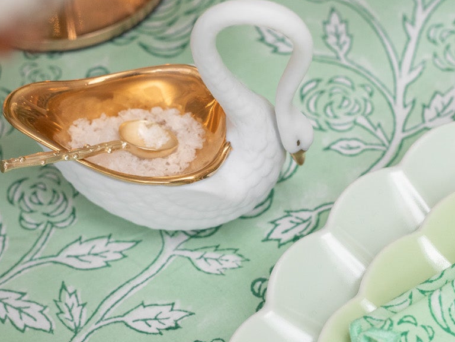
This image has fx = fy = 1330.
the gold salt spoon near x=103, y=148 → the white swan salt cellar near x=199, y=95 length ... 4.3 centimeters.
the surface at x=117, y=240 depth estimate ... 46.3 centimeters.
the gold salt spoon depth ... 43.5 centimeters.
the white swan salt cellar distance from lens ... 45.8 centimeters.
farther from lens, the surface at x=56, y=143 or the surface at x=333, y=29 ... The surface at x=333, y=29.
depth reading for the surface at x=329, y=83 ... 49.9 centimeters.
